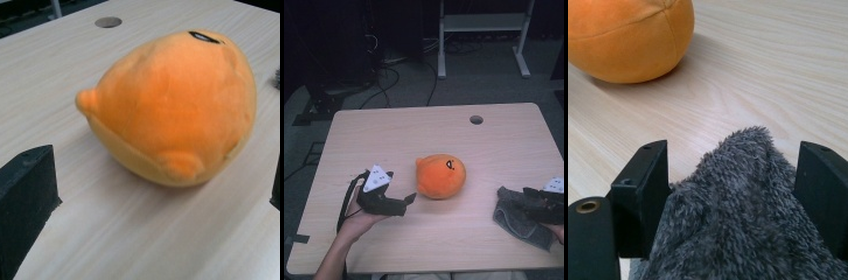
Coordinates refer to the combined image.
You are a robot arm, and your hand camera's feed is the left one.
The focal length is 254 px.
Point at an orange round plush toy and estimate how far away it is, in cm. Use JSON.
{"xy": [175, 105], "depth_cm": 16.1}
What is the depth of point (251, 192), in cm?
22.3
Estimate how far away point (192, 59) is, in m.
0.167
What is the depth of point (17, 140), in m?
0.268
